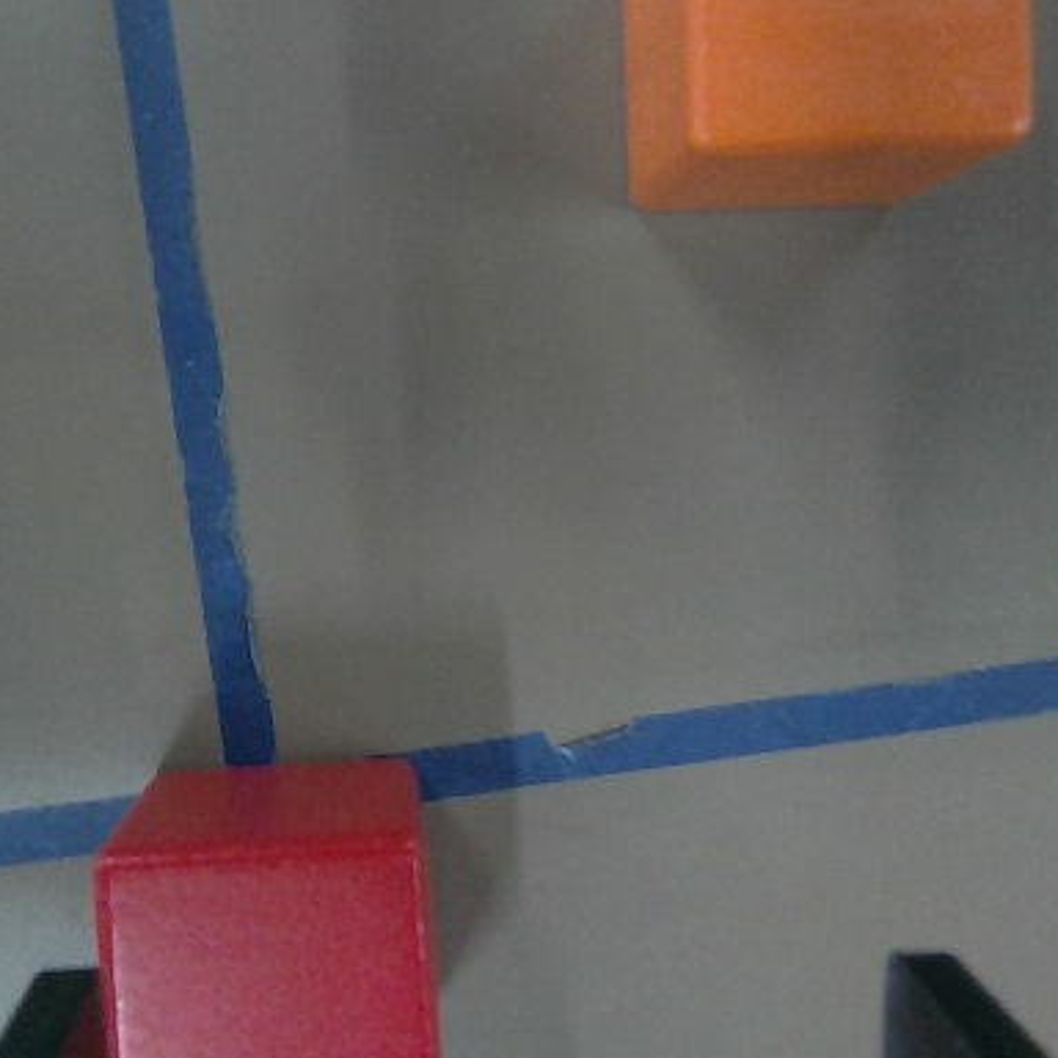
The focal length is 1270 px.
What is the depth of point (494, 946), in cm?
23.7
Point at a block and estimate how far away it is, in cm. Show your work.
Position in the image: (830, 23)
Edge pixels: (626, 37), (1031, 37)
Apparent span = 1031 − 626 = 405 px
Real span ≈ 6.3 cm
Depth = focal length × real span / apparent span = 1270 × 6.3 / 405 = 19.8 cm
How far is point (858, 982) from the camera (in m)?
0.237
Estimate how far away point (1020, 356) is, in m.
0.232
